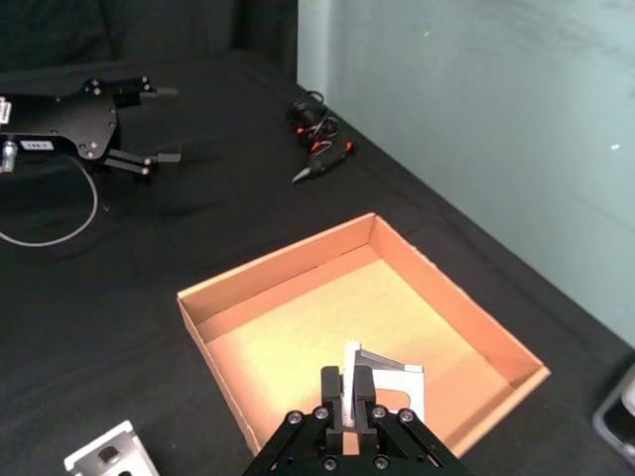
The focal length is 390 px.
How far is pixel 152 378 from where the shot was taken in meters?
0.288

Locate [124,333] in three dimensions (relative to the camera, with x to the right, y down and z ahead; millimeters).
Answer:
(-154, 76, 312)

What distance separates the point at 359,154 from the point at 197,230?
248 millimetres

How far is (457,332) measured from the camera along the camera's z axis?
34.6 centimetres

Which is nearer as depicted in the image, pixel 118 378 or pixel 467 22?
pixel 118 378

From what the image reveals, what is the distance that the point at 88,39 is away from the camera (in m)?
0.714

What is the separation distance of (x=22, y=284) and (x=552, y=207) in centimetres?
72.3

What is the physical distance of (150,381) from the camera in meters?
0.287

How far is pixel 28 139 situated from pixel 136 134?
0.225 metres

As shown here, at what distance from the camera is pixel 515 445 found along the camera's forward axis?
11.16 inches

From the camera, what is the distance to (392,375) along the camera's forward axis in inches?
6.20

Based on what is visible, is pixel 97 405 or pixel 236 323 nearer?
pixel 97 405

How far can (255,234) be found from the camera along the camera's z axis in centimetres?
40.9

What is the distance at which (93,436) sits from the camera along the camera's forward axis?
256 millimetres

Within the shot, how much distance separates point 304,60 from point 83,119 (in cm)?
83.8

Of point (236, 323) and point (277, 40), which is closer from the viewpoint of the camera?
point (236, 323)

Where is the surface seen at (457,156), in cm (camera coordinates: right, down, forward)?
(28.2, -16.5, 78.0)
